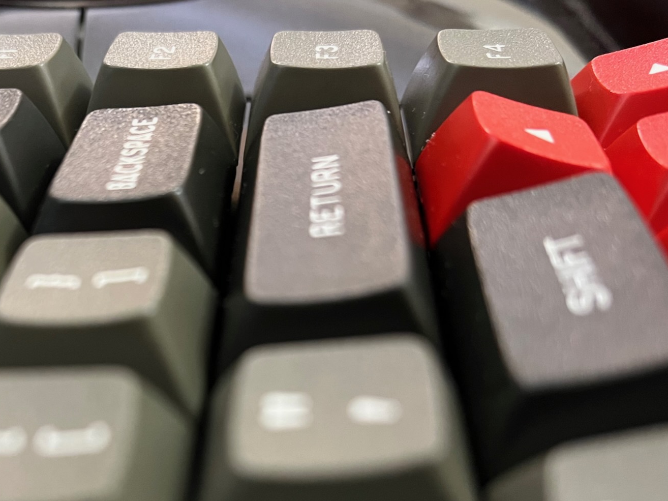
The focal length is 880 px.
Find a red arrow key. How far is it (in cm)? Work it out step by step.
Pixel: (499, 154)
Opposite edges: (418, 177), (588, 129)
Apparent size = √((588 - 418)² + (177 - 129)²) = 177 px
Actual size ≈ 1.6 cm
Depth = focal length · actual size / apparent size = 880 · 1.6 / 177 = 8.0 cm
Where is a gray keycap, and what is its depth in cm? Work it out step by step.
Pixel: (568, 320)
Opposite edges: (470, 205), (653, 422)
Apparent size = √((653 - 470)² + (422 - 205)²) = 284 px
Actual size ≈ 2.1 cm
Depth = focal length · actual size / apparent size = 880 · 2.1 / 284 = 6.5 cm
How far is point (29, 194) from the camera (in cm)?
8.9
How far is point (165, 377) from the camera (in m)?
0.068
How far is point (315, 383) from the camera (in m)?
0.062
